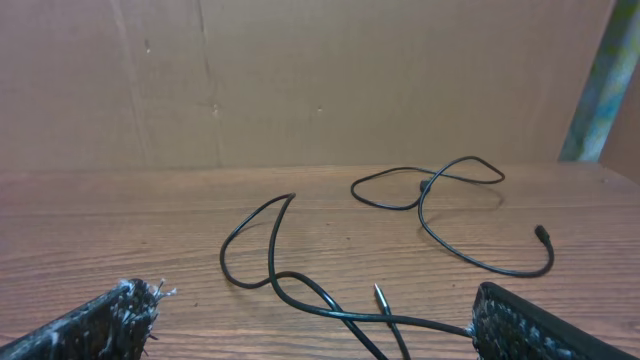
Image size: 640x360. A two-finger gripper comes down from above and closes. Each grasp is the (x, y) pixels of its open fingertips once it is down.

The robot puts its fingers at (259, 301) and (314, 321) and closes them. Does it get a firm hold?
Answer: No

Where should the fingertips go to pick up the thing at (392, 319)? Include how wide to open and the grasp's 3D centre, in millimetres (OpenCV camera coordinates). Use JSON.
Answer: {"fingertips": [[263, 332], [305, 292]], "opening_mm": 53, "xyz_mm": [-26, 112, 274]}

